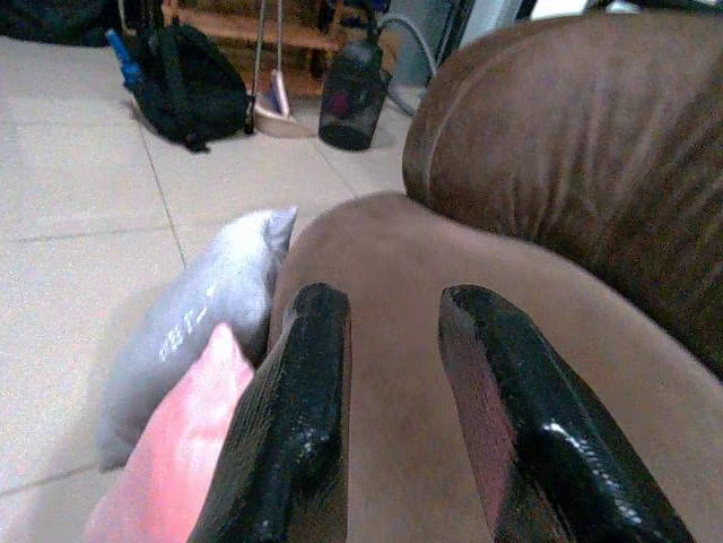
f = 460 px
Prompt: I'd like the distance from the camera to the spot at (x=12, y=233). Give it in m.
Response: 0.949 m or so.

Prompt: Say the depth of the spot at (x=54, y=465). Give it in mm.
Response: Roughly 649 mm from the viewpoint.

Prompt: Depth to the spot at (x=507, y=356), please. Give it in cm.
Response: About 6.8 cm.

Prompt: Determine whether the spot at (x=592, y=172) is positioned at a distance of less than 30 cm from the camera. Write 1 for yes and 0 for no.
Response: 0

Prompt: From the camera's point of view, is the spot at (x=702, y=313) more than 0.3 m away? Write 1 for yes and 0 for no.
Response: 1

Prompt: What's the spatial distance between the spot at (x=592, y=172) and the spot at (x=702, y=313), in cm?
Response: Roughly 21.9 cm in a straight line.

